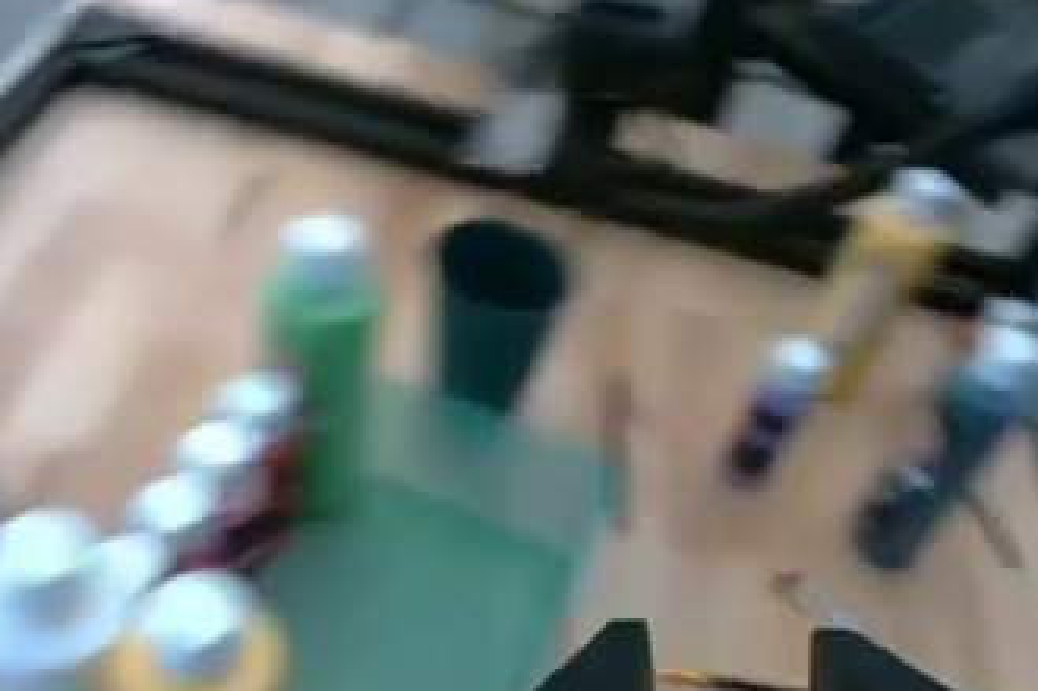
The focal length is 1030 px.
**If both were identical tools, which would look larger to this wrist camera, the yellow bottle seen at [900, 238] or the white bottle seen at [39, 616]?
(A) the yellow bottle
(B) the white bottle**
(B)

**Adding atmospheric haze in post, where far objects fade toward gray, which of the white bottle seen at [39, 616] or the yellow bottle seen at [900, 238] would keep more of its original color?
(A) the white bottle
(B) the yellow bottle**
(A)

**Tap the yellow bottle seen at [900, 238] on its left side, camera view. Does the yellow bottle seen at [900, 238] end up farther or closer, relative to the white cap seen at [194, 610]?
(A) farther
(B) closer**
(A)

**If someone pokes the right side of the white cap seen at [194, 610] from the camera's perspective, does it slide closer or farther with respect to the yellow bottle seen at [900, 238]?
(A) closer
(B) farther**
(B)

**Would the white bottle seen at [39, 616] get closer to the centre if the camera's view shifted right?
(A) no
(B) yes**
(A)

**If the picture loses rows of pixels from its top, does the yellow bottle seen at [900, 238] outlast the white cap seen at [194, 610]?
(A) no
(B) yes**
(A)

